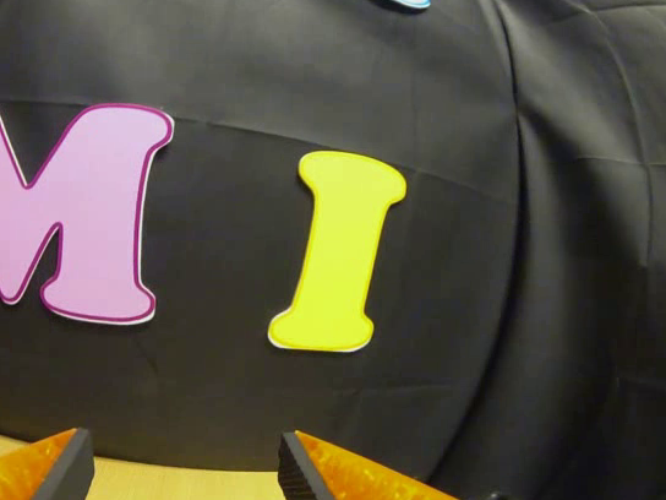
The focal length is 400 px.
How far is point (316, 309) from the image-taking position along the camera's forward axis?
0.533 m

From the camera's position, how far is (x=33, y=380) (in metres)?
0.404

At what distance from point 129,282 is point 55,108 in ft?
0.905

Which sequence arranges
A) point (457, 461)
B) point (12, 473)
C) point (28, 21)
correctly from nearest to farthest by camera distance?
point (12, 473), point (28, 21), point (457, 461)

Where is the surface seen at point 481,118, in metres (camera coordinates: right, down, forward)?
(0.299, -0.266, 0.665)

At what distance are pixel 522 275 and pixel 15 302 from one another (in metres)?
0.828

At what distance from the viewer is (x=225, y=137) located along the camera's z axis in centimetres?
46.5

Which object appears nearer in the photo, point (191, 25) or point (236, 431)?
point (191, 25)

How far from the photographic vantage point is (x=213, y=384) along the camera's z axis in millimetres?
499

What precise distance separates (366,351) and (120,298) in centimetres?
36.6

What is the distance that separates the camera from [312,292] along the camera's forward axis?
0.527 meters

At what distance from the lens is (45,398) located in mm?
417

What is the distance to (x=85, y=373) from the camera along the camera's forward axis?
430mm

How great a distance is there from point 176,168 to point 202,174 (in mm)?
33

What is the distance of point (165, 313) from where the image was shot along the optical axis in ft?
1.493

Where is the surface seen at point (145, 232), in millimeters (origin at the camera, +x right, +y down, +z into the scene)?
(-224, -26, 432)

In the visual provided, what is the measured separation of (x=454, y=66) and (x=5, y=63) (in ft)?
2.405

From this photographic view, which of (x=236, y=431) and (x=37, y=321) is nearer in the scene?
(x=37, y=321)

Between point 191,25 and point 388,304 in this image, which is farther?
point 388,304

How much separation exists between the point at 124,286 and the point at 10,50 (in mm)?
415

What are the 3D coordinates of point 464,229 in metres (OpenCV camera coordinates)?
(0.228, -0.038, 0.644)

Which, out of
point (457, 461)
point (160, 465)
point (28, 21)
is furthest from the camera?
point (457, 461)

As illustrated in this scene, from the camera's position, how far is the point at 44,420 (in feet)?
1.390
